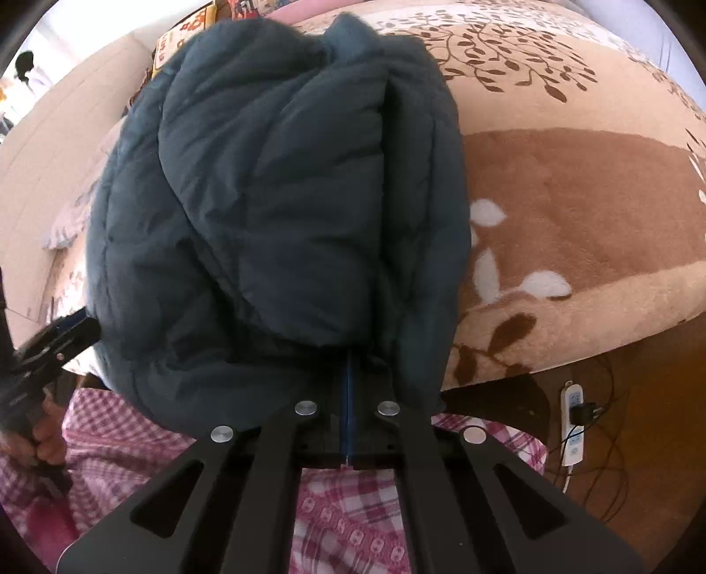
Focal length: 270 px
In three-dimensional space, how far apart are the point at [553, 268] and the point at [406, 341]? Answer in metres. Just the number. 0.108
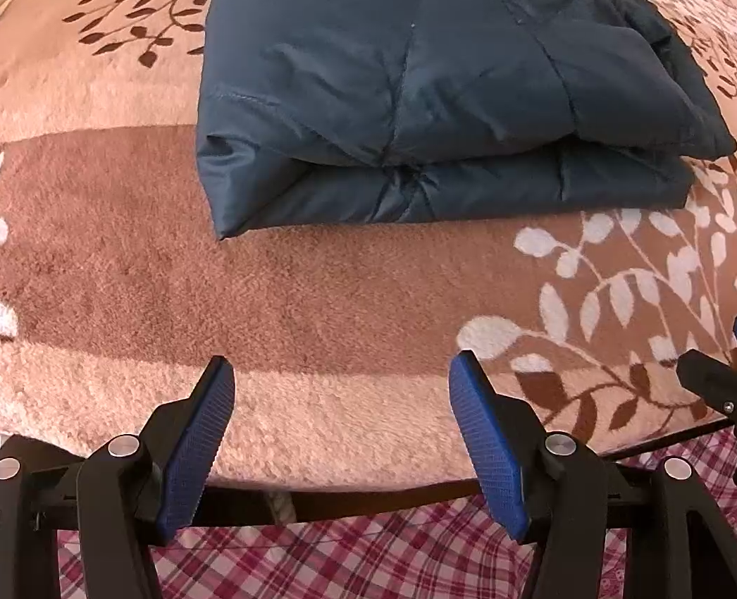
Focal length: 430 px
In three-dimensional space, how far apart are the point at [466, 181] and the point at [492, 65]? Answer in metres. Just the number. 0.052
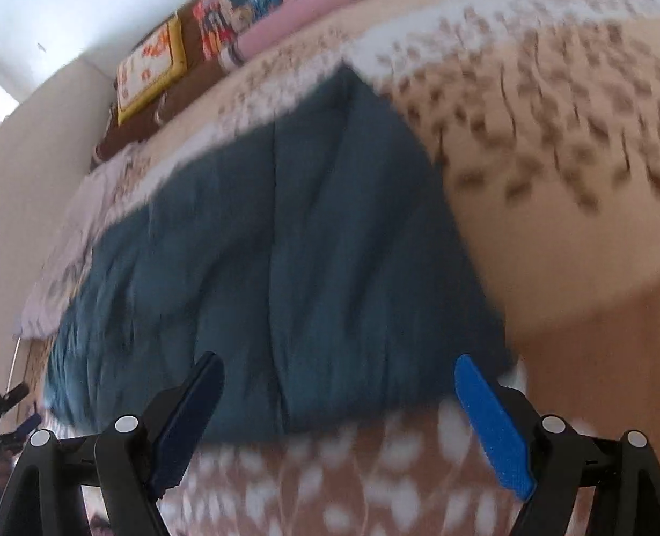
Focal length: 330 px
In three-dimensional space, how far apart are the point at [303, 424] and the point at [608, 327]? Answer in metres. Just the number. 0.198
